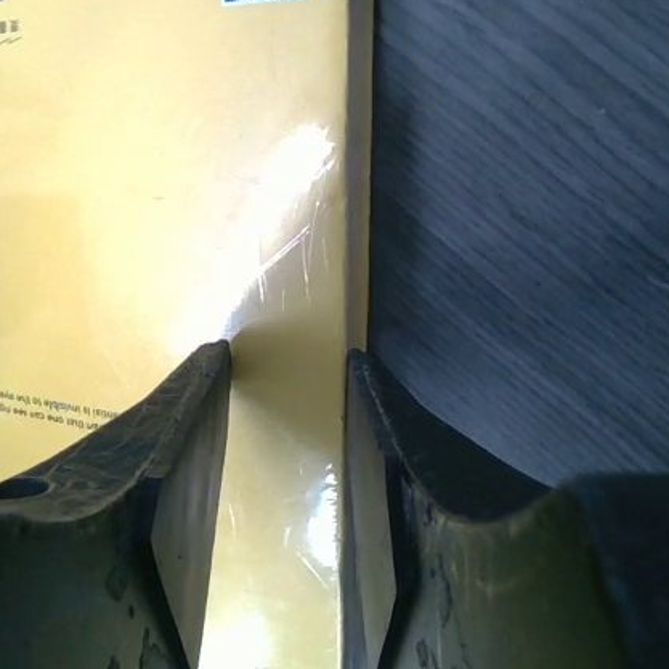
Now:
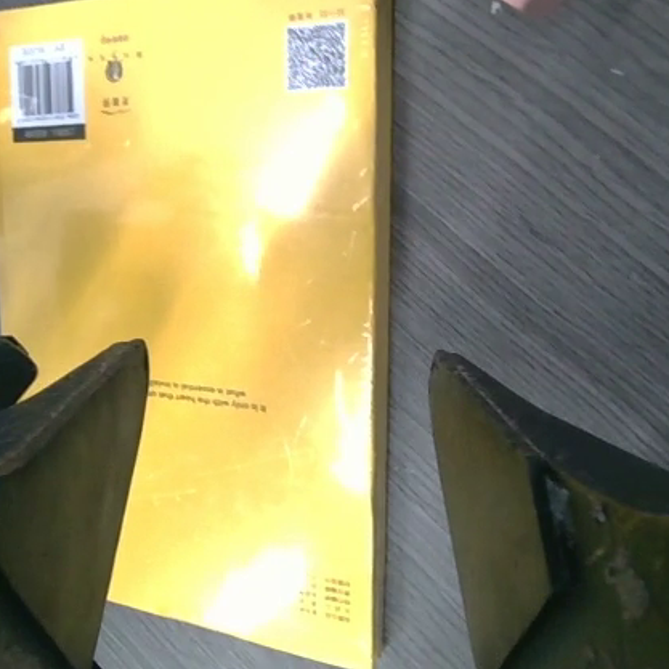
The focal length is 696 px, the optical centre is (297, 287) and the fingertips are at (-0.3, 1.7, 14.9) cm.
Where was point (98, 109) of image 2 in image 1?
out of view
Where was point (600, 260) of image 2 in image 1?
[606, 255]
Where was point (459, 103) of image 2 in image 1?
[414, 41]
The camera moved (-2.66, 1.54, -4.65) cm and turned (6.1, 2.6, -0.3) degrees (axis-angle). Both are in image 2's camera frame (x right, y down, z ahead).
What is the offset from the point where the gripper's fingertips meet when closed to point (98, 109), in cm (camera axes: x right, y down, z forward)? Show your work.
Same point in image 1: out of view, so can't triangulate
Depth ≈ 22.8 cm
Right of the camera = (x - centre x) * depth / focal length = (98 - 297) * 22.8 / 696 = -6.5 cm
Down from the camera = (y - centre y) * depth / focal length = (109 - 287) * 22.8 / 696 = -5.8 cm
From the fingertips = (right, down, depth) - fingertips = (-6.5, -5.8, 22.8) - (-0.3, 1.7, 14.9) = (-6.2, -7.5, 7.9) cm
Between the fingers? no
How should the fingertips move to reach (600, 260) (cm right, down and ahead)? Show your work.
Same point in image 1: (606, 255)
Lens distortion: small
Without the rotation = (606, 255) rotated by (-6.1, -2.6, 0.3) degrees = (569, 331)
Shift in y = 331 - 260 = 71 px
Pixels from centre = 331 - 287 = 44 px
Depth = (focal length * move down - pixels from centre * move ahead) / shift = (696 * 1.54 - 44 * (-4.65)) / 71 = (1071.84 - (-204.6)) / 71 = 1276.44 / 71 = 18.0 cm
Right of the camera = (x - centre x) * depth / focal length = (600 - 297) * 18.0 / 696 = 7.8 cm
Down from the camera = (y - centre y) * depth / focal length = (260 - 287) * 18.0 / 696 = -0.7 cm
From the fingertips = (right, down, depth) - fingertips = (7.8, -0.7, 18.0) - (-0.3, 1.7, 14.9) = (8.1, -2.4, 3.1) cm
Between the fingers? no
